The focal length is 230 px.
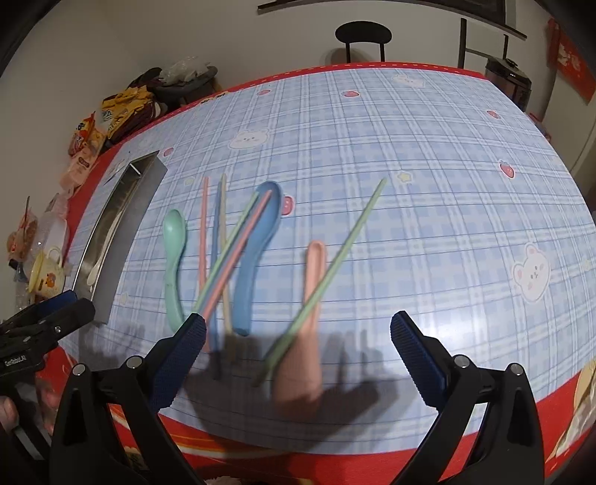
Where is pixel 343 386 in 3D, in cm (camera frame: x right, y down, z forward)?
(3.5, 10.4, 14.7)

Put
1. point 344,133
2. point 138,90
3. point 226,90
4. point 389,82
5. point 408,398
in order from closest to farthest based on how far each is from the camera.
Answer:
point 408,398, point 344,133, point 389,82, point 226,90, point 138,90

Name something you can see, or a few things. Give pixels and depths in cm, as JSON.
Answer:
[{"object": "green chopstick", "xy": [346, 246], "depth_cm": 19.9}, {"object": "pink spoon", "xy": [311, 317], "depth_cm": 17.1}]

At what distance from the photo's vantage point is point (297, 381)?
144 mm

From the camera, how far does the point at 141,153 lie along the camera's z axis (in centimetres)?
41.5

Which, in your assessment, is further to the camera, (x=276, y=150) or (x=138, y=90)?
(x=138, y=90)

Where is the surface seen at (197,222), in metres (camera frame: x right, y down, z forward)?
(-0.119, -0.031, 0.256)

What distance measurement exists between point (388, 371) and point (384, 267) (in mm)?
84

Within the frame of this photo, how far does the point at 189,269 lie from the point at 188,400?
0.452 feet

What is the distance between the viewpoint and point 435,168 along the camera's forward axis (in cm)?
21.3

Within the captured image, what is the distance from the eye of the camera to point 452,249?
0.171 metres

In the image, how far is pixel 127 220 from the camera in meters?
0.262

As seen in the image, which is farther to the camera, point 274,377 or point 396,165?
point 396,165

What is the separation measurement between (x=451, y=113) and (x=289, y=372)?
1.309ft

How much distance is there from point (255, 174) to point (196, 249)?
0.115m

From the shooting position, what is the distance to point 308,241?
0.687ft

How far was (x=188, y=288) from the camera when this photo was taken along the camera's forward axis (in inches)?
8.57

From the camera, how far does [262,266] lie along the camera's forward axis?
20.9cm
